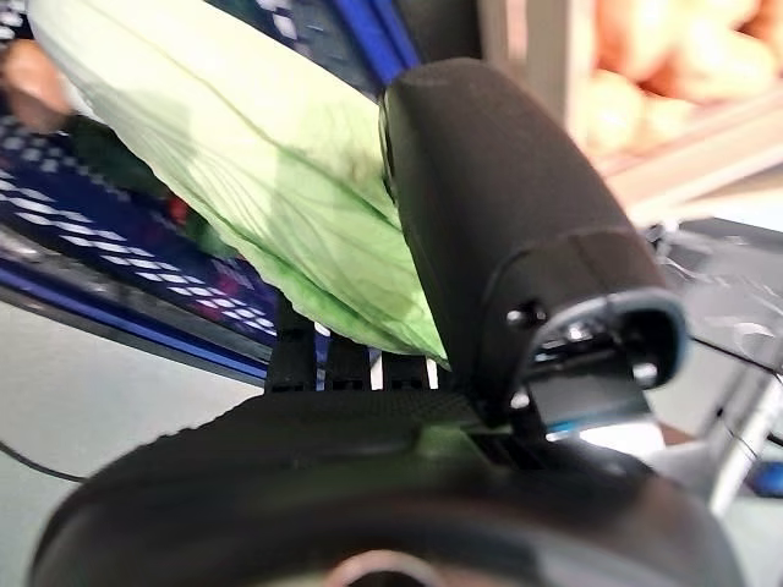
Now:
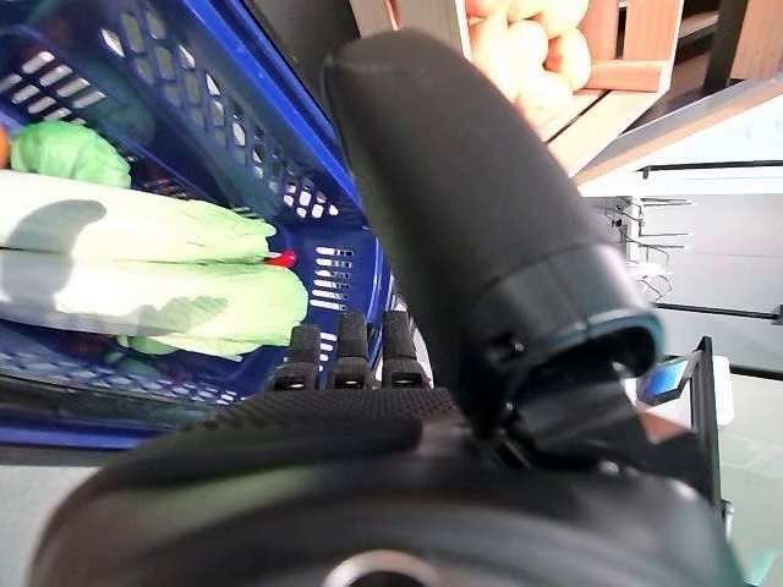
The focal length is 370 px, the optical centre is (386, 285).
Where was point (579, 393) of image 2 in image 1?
on the gripper
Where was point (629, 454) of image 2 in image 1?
on the gripper
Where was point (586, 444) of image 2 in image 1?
on the gripper
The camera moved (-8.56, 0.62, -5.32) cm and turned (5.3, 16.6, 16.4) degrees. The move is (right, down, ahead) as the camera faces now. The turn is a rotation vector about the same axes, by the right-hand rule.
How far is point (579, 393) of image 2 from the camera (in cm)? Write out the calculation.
In image 1: it moves with the camera, so can't triangulate
Depth ~ 6.1 cm
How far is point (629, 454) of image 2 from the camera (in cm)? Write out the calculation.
In image 1: it moves with the camera, so can't triangulate
Depth ~ 5.7 cm
